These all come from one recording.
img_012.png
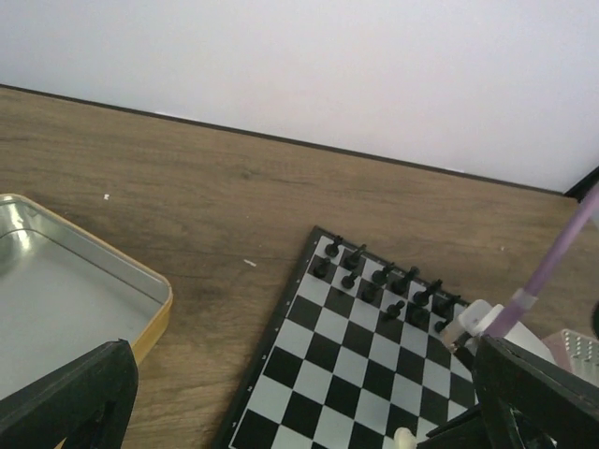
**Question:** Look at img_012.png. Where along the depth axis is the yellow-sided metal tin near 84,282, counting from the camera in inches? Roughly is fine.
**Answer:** about 14 inches

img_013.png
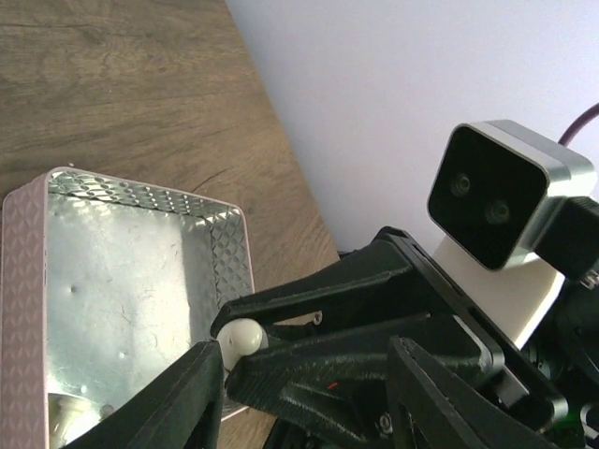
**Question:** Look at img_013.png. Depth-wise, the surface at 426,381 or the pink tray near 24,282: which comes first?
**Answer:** the surface at 426,381

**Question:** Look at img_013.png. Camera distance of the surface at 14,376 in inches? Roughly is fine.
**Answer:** about 8 inches

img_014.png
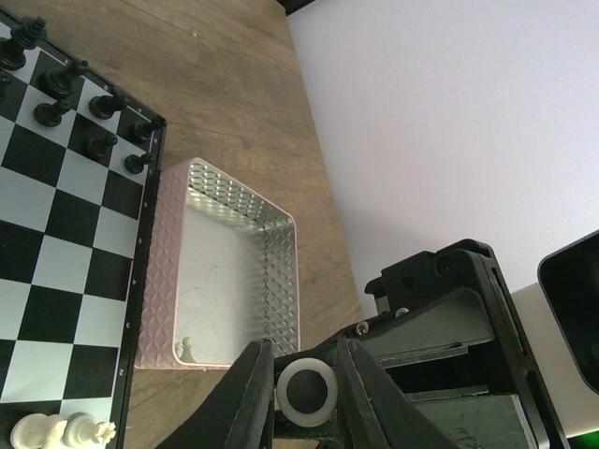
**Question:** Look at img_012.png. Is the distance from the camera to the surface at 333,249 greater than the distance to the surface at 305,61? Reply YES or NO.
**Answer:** NO

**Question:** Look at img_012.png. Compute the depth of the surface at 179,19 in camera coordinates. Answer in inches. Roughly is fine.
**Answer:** about 18 inches

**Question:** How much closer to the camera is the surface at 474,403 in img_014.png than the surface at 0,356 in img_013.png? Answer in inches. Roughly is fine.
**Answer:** 4 inches

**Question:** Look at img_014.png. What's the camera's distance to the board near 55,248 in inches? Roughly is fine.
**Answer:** about 9 inches

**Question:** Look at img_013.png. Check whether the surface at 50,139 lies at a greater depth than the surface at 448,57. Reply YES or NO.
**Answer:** NO

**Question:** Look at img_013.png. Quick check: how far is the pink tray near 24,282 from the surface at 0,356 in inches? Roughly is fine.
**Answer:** about 2 inches

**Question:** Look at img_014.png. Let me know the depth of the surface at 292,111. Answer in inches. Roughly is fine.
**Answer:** about 25 inches

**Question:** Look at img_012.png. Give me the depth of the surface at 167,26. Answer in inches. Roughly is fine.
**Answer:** about 18 inches

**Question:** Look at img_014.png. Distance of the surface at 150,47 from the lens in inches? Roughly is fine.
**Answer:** about 14 inches

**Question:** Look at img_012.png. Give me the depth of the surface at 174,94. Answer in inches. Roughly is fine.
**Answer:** about 21 inches

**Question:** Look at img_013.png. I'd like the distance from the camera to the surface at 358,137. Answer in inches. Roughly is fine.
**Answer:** about 23 inches

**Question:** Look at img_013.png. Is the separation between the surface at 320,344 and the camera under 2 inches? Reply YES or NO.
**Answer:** NO

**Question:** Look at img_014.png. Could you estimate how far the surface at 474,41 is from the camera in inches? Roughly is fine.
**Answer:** about 25 inches

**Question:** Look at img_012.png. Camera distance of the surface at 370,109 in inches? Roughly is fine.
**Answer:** about 24 inches

